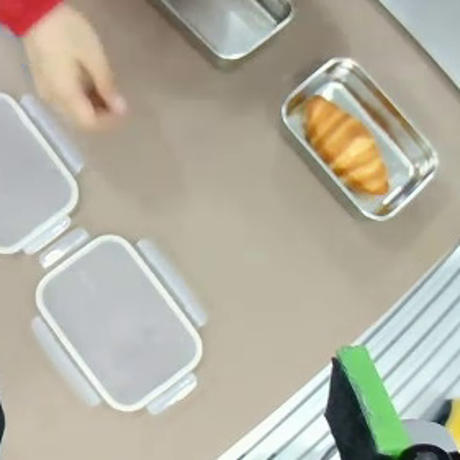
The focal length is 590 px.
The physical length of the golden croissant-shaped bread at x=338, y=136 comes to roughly 5.8 in.
